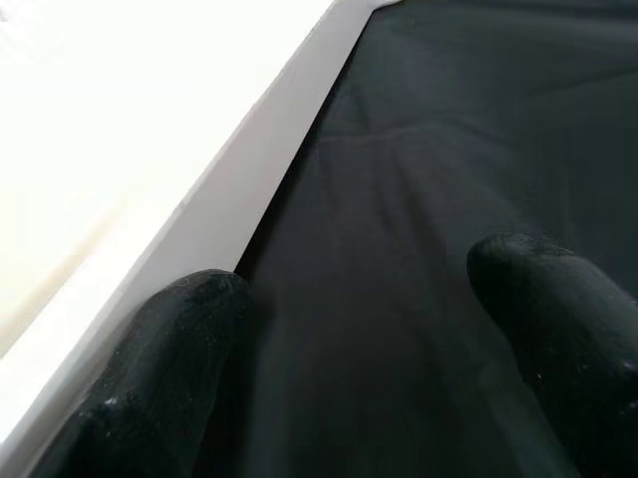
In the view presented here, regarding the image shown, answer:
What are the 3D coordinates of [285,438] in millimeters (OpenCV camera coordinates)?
(-9, 54, 107)

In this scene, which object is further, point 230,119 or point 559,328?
point 230,119

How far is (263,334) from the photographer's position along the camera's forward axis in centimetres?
12.8

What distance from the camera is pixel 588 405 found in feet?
0.20

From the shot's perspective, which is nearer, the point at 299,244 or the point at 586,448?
the point at 586,448

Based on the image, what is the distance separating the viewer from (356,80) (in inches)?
8.28

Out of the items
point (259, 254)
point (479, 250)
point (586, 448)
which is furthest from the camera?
point (259, 254)

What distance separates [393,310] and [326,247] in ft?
0.12

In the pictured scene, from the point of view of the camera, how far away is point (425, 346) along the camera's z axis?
116 millimetres

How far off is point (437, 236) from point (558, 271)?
0.07 m

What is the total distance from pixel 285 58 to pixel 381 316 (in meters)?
0.09

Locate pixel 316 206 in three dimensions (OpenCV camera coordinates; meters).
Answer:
(-0.001, -0.011, 0.165)

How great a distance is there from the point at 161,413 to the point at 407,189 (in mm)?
123

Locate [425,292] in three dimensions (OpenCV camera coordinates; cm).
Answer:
(3.3, 1.8, 12.9)

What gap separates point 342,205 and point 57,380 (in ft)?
0.38

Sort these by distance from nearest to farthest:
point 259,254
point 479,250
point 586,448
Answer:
point 586,448 → point 479,250 → point 259,254

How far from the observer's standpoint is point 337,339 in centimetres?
12.3

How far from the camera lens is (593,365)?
0.197 feet

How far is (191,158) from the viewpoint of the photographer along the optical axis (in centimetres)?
9.2

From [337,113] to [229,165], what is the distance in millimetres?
114

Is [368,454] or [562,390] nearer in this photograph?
[562,390]

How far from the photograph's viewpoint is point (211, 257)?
0.10 metres

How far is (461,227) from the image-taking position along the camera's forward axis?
14.1cm
